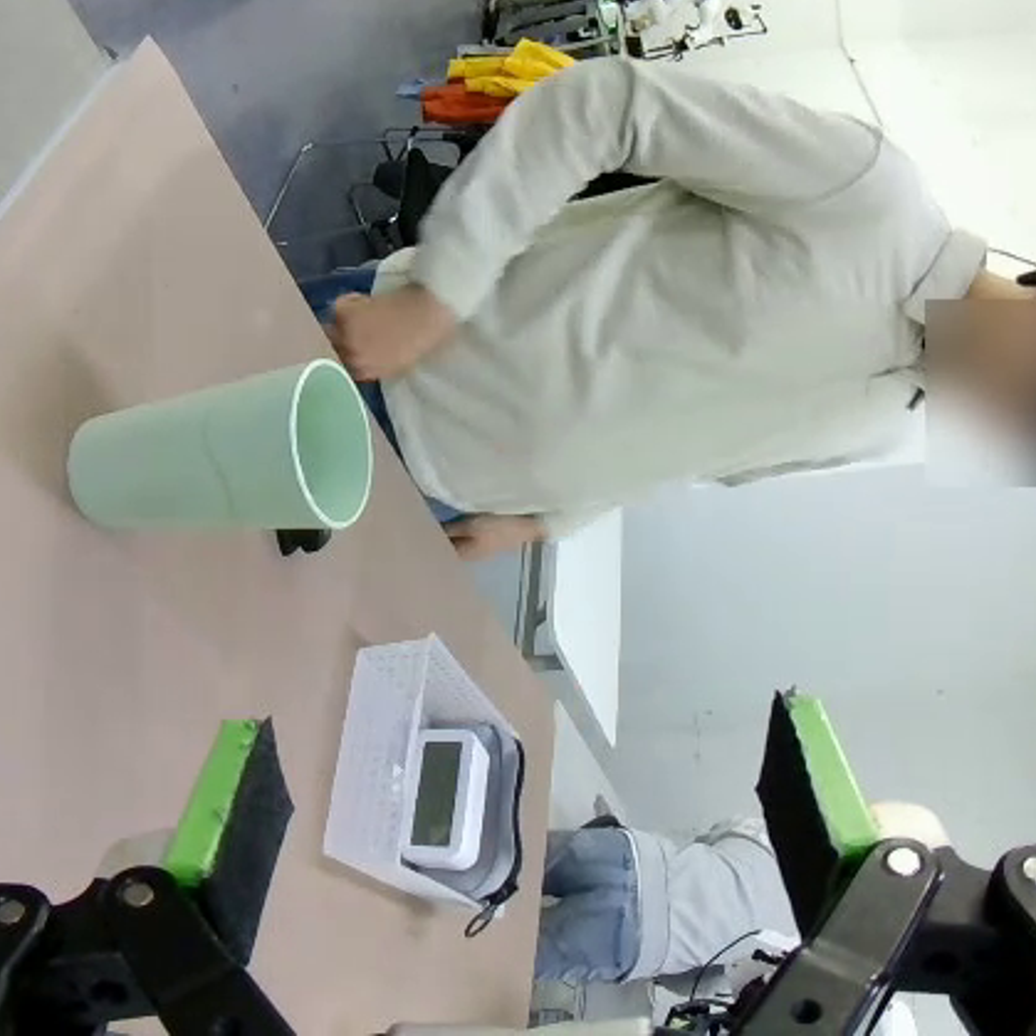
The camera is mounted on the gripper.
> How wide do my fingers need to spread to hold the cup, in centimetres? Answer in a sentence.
I'd put it at 7.5 centimetres.
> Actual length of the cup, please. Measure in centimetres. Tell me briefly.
around 17.5 centimetres
